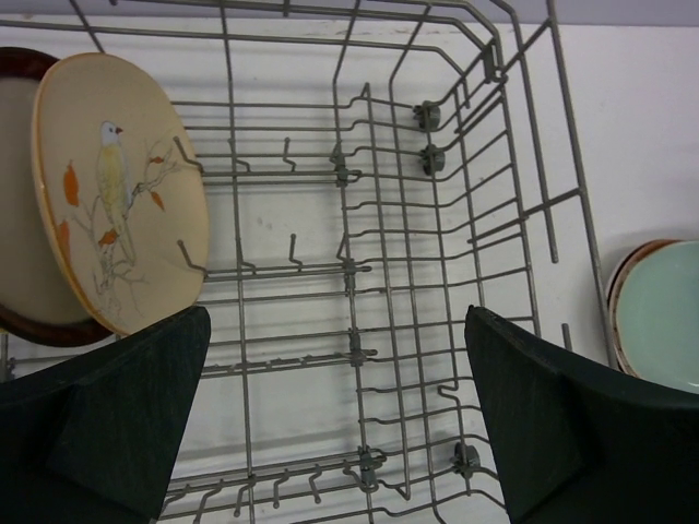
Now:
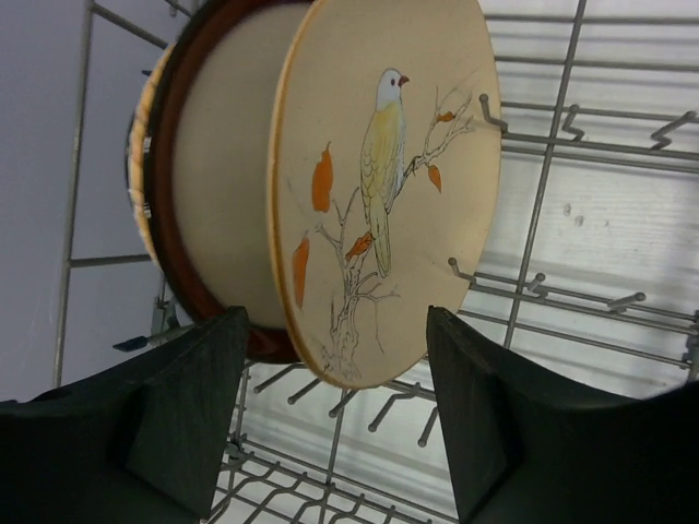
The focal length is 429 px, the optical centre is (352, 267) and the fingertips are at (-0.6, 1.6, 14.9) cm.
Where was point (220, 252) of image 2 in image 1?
out of view
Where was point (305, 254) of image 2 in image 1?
[66, 232]
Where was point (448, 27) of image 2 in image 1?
[142, 98]
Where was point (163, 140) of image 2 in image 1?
out of view
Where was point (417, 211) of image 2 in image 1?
[149, 223]
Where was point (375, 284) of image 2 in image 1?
[126, 269]
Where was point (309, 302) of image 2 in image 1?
[76, 267]
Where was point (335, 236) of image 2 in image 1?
[87, 226]
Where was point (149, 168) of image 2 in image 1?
out of view
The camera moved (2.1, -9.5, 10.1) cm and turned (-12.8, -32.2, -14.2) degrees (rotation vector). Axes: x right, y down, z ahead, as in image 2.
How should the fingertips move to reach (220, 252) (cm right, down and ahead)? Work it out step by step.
Same point in image 1: out of view, so can't triangulate
Depth ~ 18.1 cm
Right of the camera = (x - centre x) * depth / focal length = (220 - 352) * 18.1 / 429 = -5.6 cm
Down from the camera = (y - centre y) * depth / focal length = (252 - 267) * 18.1 / 429 = -0.6 cm
Offset = (right, down, depth) - fingertips = (-5.6, -0.6, 18.1) - (-0.6, 1.6, 14.9) = (-5.0, -2.2, 3.2) cm
Between the fingers? no
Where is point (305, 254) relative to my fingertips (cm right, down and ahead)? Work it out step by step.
Same point in image 1: (66, 232)
Lens distortion: small
With the camera's turn undone = (66, 232) rotated by (12.8, 32.2, 14.2) degrees = (359, 111)
Parallax in y = 111 - 254 = -143 px
Pixels from centre = 111 - 267 = -156 px
Depth = (focal length * move down - pixels from centre * move ahead) / parallax = (429 * (-9.5) - (-156) * 10.1) / (-143) = (-4075.5 - (-1575.6)) / (-143) = -2499.9 / (-143) = 17.5 cm
Right of the camera = (x - centre x) * depth / focal length = (305 - 352) * 17.5 / 429 = -1.9 cm
Down from the camera = (y - centre y) * depth / focal length = (254 - 267) * 17.5 / 429 = -0.5 cm
Offset = (right, down, depth) - fingertips = (-1.9, -0.5, 17.5) - (-0.6, 1.6, 14.9) = (-1.3, -2.1, 2.6) cm
Between the fingers? no
